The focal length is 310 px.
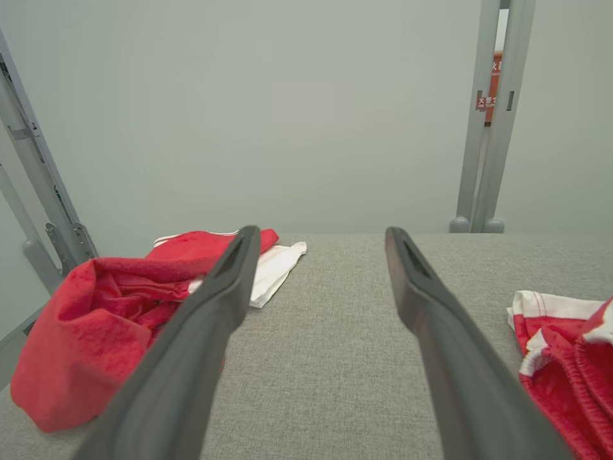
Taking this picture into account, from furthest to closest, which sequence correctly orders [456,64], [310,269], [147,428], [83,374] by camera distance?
[456,64] → [310,269] → [83,374] → [147,428]

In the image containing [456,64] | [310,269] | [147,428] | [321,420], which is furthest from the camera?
[456,64]

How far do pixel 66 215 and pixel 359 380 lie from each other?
940 millimetres

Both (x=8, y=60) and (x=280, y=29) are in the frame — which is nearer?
(x=280, y=29)

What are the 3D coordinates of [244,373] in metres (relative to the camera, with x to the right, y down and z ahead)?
(-0.046, 0.109, 0.239)

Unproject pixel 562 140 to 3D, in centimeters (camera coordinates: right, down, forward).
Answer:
(48.1, -16.7, 55.6)

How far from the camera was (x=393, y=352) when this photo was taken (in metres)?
0.237

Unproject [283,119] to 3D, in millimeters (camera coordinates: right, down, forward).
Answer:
(-47, -229, 634)

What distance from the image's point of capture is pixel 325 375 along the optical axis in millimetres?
228

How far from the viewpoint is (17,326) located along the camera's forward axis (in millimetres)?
732

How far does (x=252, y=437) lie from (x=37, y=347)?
0.147m

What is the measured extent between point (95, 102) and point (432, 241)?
29.65 inches

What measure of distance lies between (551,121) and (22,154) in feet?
3.811

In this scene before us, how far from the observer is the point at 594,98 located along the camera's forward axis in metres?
0.512

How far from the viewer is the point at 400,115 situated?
594 millimetres

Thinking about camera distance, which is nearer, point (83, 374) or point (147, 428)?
point (147, 428)

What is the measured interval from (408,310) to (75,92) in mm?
864

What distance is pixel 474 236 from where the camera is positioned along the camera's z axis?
1.272 feet

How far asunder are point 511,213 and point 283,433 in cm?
65.1

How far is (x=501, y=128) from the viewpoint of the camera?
1.868ft

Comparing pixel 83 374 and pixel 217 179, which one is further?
pixel 217 179

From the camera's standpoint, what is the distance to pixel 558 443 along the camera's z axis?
4.8 centimetres

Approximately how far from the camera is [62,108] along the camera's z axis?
69.8 cm
